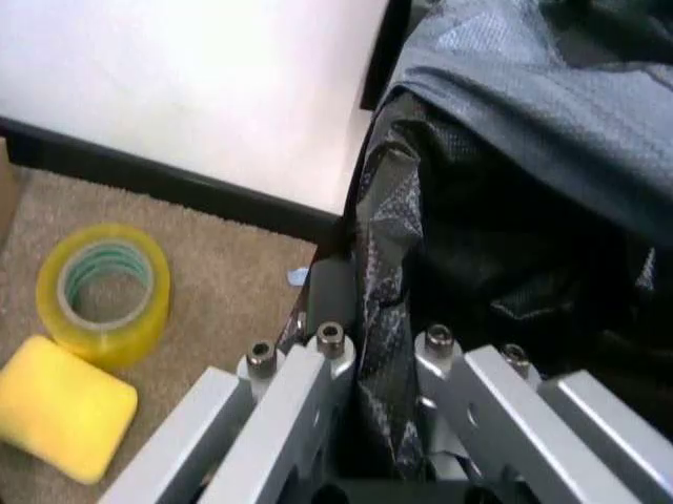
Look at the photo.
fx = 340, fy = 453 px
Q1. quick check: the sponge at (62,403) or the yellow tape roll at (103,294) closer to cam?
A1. the sponge

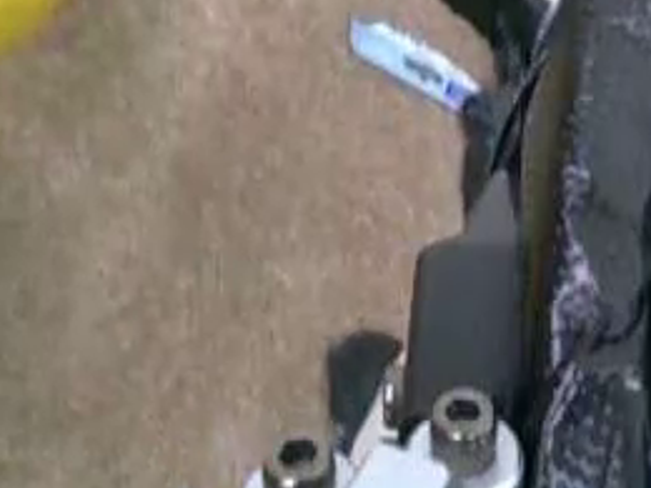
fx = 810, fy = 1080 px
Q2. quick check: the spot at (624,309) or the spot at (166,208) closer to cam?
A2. the spot at (624,309)

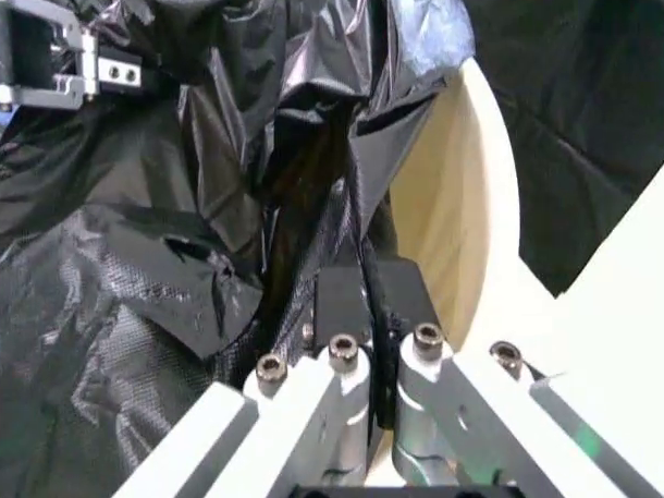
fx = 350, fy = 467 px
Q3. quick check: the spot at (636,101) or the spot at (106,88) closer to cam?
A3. the spot at (106,88)

